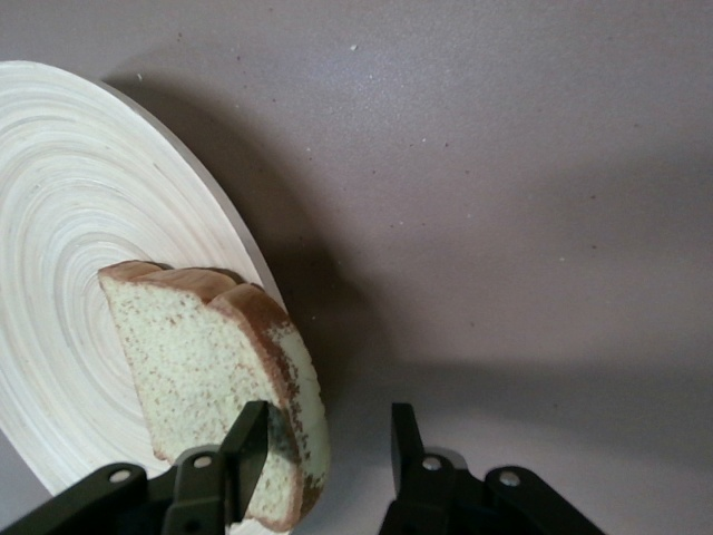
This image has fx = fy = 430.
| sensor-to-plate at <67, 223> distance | 24.4cm. |
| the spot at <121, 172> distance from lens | 20.4cm. |
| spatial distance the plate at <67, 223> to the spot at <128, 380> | 10.0cm. |
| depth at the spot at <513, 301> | 16.2cm. |
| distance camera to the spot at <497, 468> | 11.1cm. |
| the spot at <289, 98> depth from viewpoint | 18.1cm. |
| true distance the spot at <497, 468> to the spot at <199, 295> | 11.9cm. |
